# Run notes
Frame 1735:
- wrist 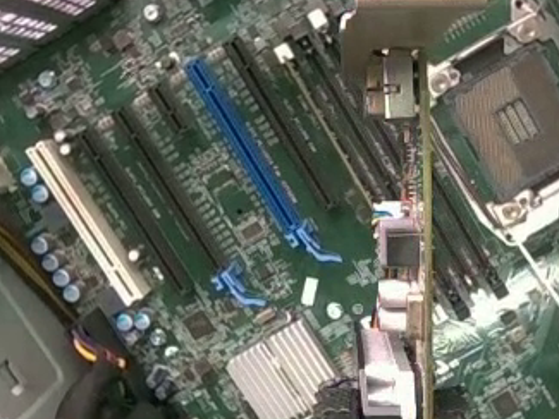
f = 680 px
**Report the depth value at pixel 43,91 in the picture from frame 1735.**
around 33.0 cm

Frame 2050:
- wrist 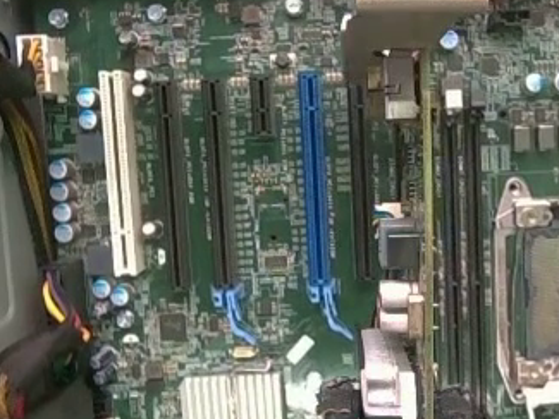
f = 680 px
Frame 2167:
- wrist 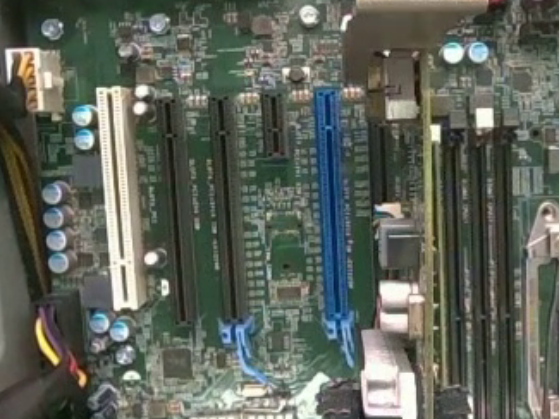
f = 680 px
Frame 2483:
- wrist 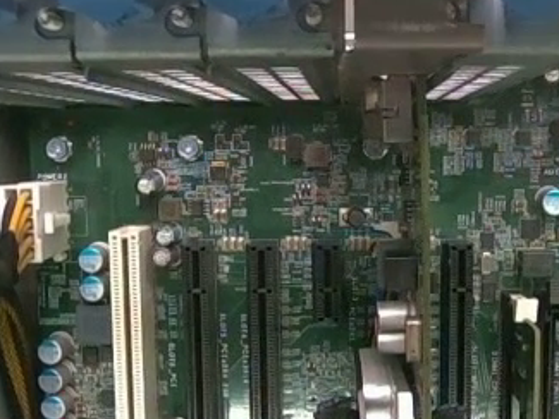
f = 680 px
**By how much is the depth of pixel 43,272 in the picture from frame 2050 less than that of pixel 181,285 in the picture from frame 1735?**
4.6 cm

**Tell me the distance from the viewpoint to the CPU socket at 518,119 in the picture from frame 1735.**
around 30.8 cm

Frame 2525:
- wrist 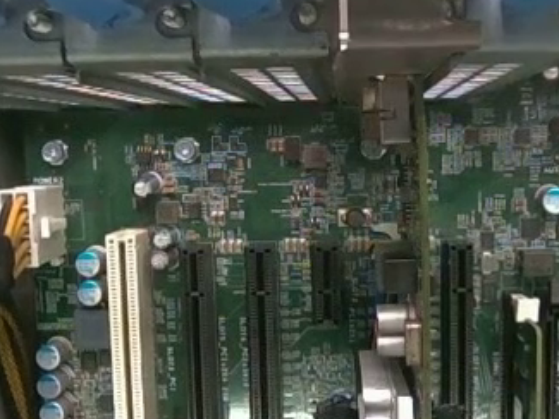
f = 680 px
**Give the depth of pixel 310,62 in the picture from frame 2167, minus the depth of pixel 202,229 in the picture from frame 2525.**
4.9 cm

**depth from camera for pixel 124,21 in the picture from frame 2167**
around 27.2 cm

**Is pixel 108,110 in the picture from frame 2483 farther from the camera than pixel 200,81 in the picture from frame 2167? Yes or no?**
no

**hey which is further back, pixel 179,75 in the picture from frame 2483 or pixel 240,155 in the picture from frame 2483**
pixel 240,155 in the picture from frame 2483

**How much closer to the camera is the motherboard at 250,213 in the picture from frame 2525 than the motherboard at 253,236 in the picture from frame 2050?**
8.4 cm

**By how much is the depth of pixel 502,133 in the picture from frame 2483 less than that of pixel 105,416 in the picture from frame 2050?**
10.5 cm

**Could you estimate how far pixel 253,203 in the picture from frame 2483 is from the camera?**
around 21.8 cm

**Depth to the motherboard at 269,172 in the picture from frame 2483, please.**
around 21.7 cm

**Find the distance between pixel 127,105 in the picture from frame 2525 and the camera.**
around 20.5 cm

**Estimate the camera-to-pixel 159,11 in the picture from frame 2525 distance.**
around 10.4 cm

